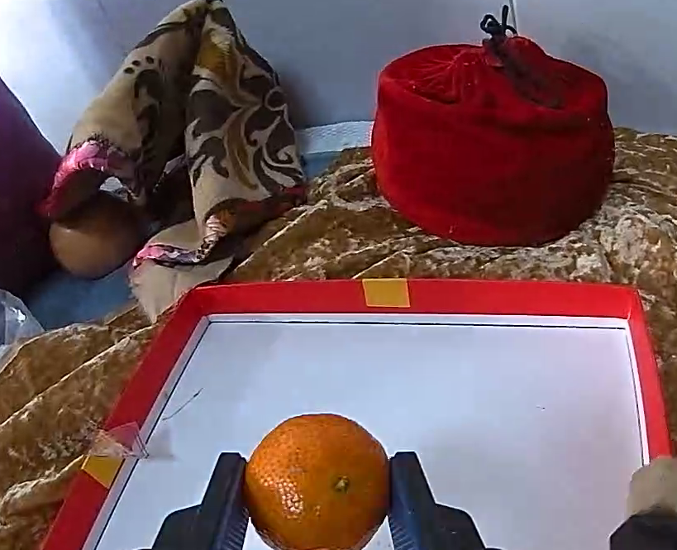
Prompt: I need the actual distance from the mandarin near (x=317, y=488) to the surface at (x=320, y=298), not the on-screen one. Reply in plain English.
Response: From the mandarin near (x=317, y=488) to the surface at (x=320, y=298) it is 0.191 metres.

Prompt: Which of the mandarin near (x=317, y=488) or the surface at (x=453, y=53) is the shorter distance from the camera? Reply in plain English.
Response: Measured from the camera, the closer of the mandarin near (x=317, y=488) and the surface at (x=453, y=53) is the mandarin near (x=317, y=488).

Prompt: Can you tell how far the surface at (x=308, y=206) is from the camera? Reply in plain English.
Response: The surface at (x=308, y=206) has a depth from the camera of 0.354 metres.

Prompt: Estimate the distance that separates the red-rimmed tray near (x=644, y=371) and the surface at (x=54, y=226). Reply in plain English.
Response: From the red-rimmed tray near (x=644, y=371) to the surface at (x=54, y=226) it is 0.439 metres.

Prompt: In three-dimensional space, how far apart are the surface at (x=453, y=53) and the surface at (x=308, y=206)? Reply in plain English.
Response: The 3D distance between the surface at (x=453, y=53) and the surface at (x=308, y=206) comes to 0.163 metres.

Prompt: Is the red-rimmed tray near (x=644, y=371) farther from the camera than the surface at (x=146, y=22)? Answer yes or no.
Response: No

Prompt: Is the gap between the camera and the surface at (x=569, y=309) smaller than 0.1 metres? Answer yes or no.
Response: No

